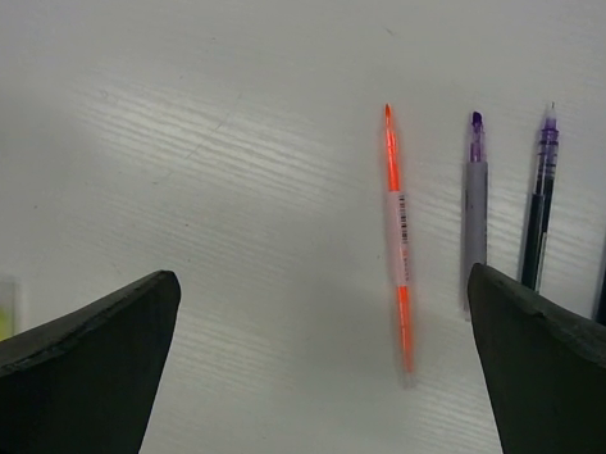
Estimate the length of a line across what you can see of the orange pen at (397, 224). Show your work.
Physical size ~ 14.0 cm
Edge pixels: (389, 104), (408, 378)
Size in the image = sqrt((408 - 389)**2 + (378 - 104)**2) = 275 px
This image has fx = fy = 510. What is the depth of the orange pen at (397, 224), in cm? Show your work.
Depth = focal length * physical size / size in the image = 510 * 14.0 / 275 = 26.0 cm
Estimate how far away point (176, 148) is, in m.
0.268
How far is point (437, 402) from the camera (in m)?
0.259
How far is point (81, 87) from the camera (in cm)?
27.2
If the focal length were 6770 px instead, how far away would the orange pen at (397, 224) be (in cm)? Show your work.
Depth = focal length * physical size / size in the image = 6770 * 14.0 / 275 = 344.7 cm
